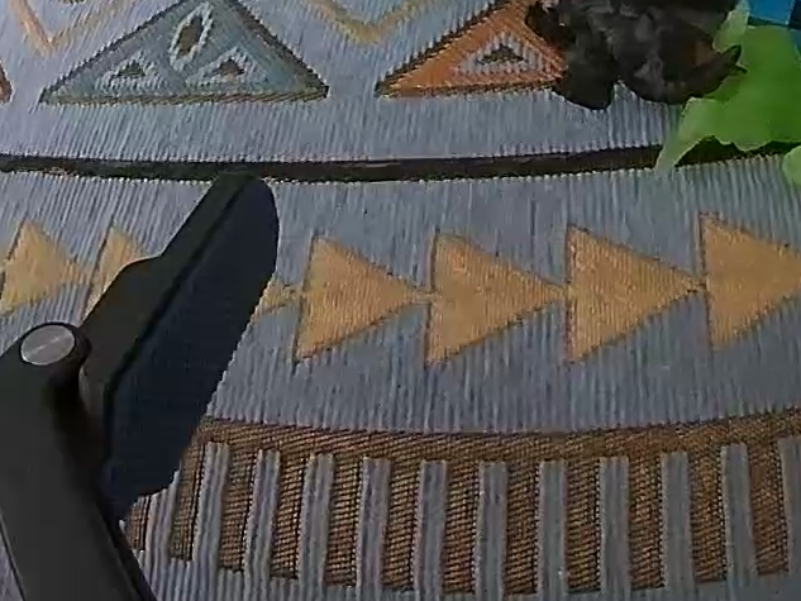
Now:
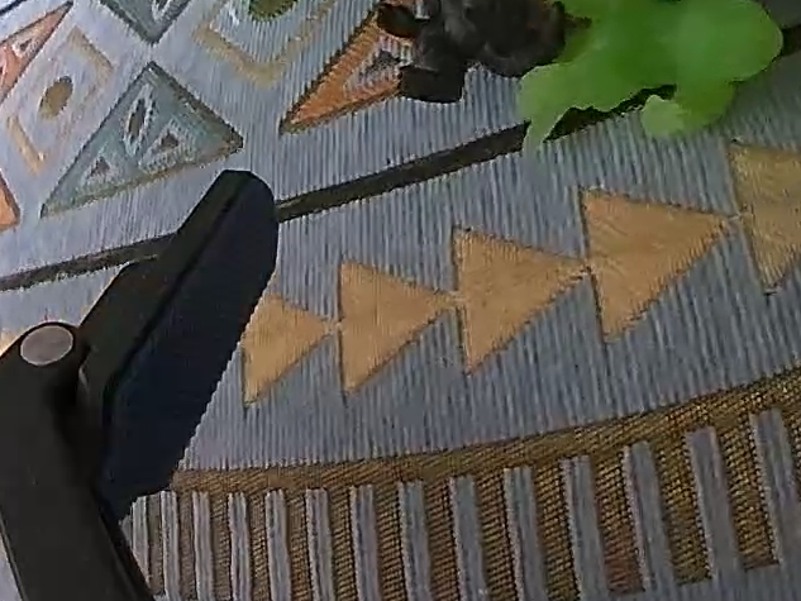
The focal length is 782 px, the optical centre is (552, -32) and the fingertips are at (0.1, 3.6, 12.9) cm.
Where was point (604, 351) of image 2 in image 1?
[710, 359]
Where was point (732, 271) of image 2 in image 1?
out of view
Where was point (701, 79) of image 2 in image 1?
out of view
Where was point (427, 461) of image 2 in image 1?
[517, 442]
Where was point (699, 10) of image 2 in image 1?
out of view
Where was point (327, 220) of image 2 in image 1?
[424, 191]
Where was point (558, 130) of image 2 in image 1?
[686, 159]
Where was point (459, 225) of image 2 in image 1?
[576, 224]
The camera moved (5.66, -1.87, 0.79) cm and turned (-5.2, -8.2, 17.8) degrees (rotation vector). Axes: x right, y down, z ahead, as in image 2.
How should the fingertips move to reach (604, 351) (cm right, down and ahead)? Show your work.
Match in image 1: (710, 359)
Lens distortion: too large to triangulate
Estimated depth ≈ 11.9 cm
Right of the camera ≈ 0.9 cm
Down from the camera ≈ 6.4 cm
Offset = (right, down, depth) − fingertips = (0.9, 6.4, 11.9) − (0.1, 3.6, 12.9) = (0.8, 2.8, -1.0) cm
Would closing now pinch that exact spot? no
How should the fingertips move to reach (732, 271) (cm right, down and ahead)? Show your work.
Match in image 1: out of view, so can't triangulate
Estimated depth ≈ 11.9 cm
Right of the camera ≈ 2.9 cm
Down from the camera ≈ 5.0 cm
Offset = (right, down, depth) − fingertips = (2.9, 5.0, 11.9) − (0.1, 3.6, 12.9) = (2.8, 1.4, -1.0) cm
Would closing now pinch that exact spot? maybe
